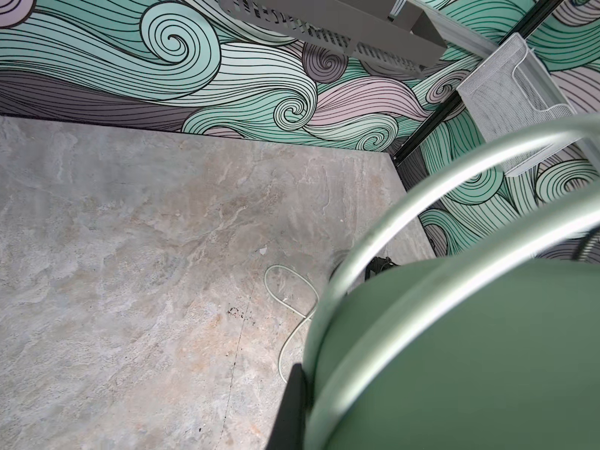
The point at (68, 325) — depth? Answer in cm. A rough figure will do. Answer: 40 centimetres
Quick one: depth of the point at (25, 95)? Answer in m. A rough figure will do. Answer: 0.51 metres
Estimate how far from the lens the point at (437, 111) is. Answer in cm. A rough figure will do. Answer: 83 centimetres
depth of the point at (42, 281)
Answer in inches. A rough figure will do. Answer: 16 inches
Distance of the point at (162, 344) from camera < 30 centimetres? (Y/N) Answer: N
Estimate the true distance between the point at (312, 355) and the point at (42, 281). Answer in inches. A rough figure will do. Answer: 21 inches
